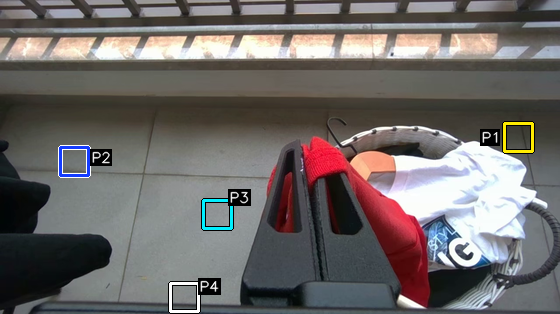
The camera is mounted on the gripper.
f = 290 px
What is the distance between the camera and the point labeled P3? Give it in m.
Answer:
0.882 meters
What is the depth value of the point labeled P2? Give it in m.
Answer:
0.979 meters
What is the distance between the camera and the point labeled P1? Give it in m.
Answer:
0.860 meters
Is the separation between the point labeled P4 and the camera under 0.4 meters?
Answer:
nope
